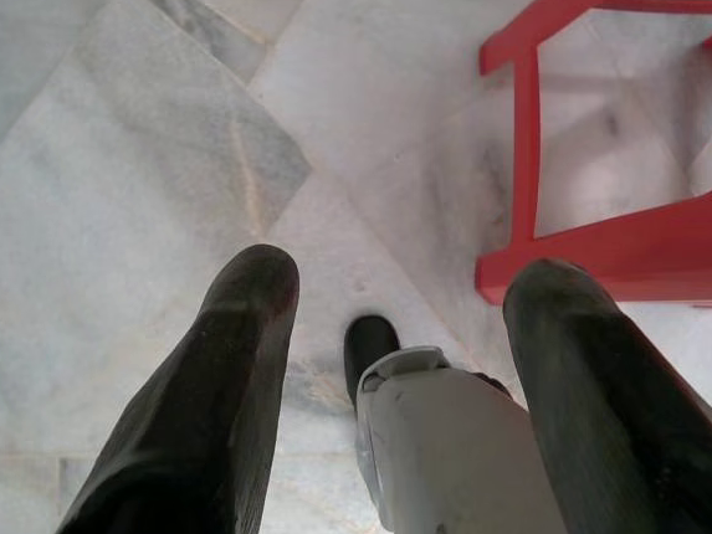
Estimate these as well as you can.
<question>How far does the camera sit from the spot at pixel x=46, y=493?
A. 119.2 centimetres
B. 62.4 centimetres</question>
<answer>B</answer>
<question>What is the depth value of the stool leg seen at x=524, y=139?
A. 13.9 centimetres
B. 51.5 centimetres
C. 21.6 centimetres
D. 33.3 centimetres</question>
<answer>B</answer>
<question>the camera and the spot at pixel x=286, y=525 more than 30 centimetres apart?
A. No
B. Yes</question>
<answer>B</answer>
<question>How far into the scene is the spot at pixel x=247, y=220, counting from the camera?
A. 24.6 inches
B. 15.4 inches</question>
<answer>A</answer>
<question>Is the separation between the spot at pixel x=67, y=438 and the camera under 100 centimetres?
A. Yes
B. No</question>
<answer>A</answer>
